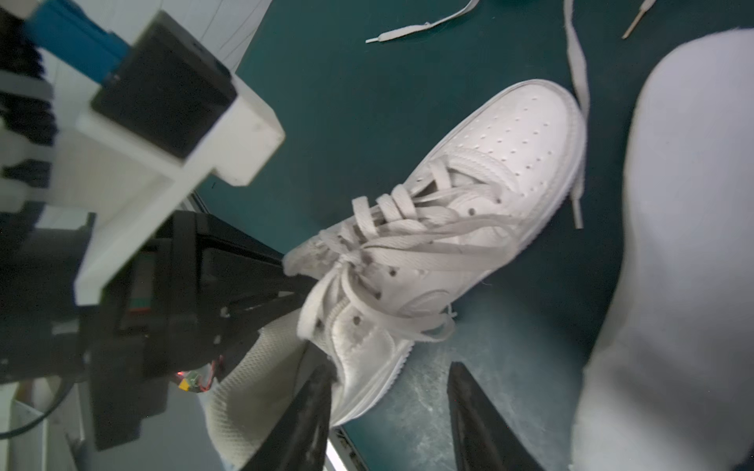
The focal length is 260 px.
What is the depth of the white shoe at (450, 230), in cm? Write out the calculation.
Actual size: about 18.9 cm
Opposite edges: (314, 342), (583, 121)
Size in pixels = sqrt((583 - 314)^2 + (342 - 121)^2) = 348 px
Depth = focal length * actual size / size in pixels = 260 * 18.9 / 348 = 14.1 cm
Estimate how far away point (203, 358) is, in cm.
12.5
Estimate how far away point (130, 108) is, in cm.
7.7
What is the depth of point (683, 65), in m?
0.17
